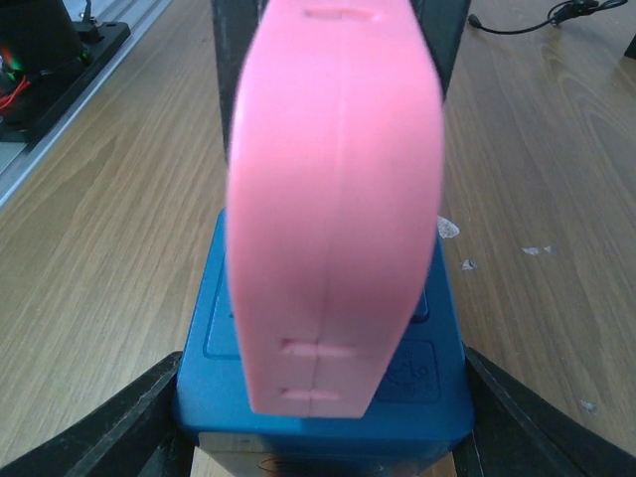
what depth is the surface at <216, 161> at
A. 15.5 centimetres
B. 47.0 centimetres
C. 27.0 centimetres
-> C. 27.0 centimetres
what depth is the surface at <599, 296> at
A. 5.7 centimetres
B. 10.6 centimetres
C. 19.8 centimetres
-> C. 19.8 centimetres
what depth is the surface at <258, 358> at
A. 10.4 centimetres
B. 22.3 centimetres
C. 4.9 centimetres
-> C. 4.9 centimetres
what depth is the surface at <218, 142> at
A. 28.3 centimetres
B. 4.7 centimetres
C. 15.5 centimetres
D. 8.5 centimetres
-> A. 28.3 centimetres
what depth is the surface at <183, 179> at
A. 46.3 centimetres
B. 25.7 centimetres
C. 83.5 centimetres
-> B. 25.7 centimetres
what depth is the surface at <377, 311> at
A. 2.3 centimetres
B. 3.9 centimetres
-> B. 3.9 centimetres
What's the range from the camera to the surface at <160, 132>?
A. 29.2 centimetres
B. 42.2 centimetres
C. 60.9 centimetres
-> A. 29.2 centimetres
